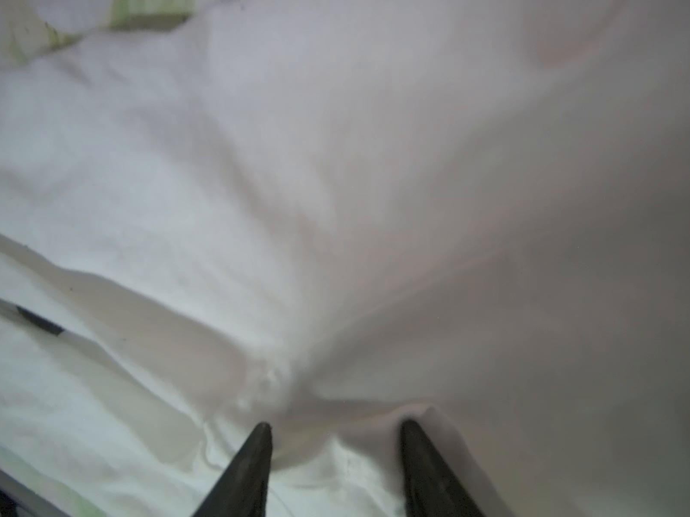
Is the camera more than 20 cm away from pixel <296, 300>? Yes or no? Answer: No.
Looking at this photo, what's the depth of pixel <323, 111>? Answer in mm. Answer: It's 85 mm away.
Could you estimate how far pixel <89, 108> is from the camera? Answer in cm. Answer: I'd say 10.0 cm.
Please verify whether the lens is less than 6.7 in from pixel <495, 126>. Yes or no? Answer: Yes.
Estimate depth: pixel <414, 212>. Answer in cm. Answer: It's about 8.4 cm away.
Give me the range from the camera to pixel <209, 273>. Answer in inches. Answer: Depth: 3.9 in.
